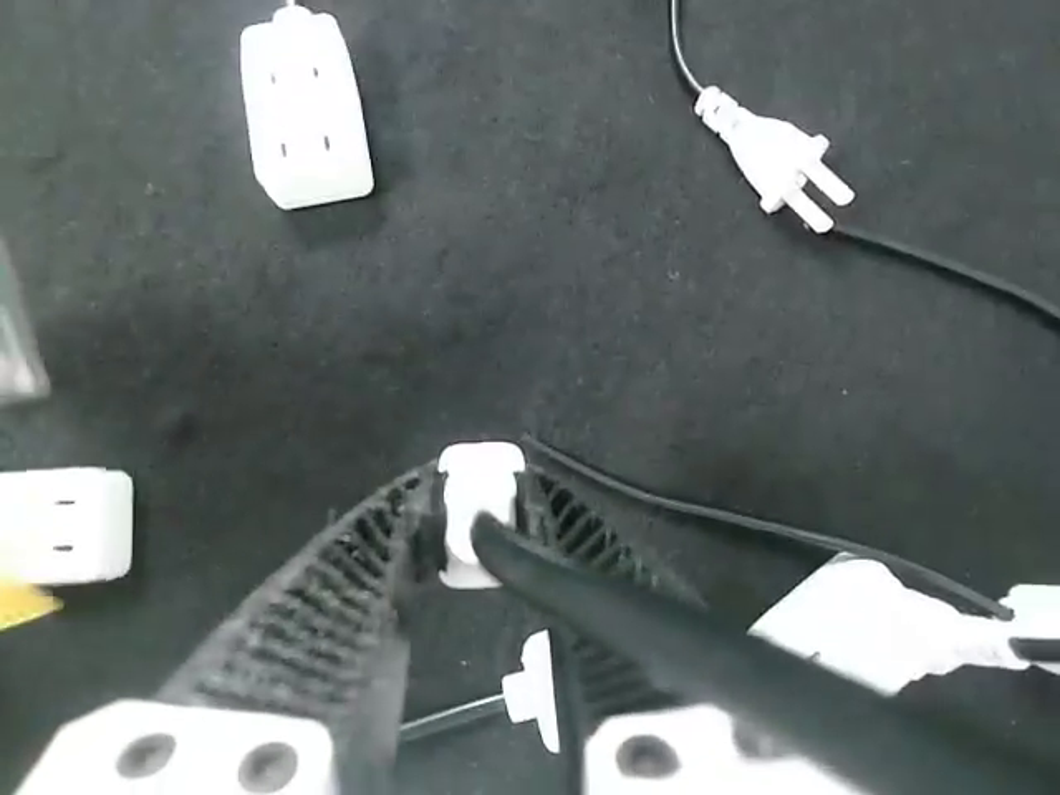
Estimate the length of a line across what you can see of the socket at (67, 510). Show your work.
Real size ~ 3.1 cm
Edges: (67, 467), (67, 585)
Size in pixels = 585 - 467 = 118 px
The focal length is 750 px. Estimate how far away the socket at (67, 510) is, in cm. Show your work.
Distance = focal length * real size / size in pixels = 750 * 3.1 / 118 = 19.7 cm
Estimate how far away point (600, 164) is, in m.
0.223
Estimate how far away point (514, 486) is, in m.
0.128
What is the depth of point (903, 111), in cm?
22.2
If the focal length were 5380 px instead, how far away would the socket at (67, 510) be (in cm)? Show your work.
Distance = focal length * real size / size in pixels = 5380 * 3.1 / 118 = 141.3 cm
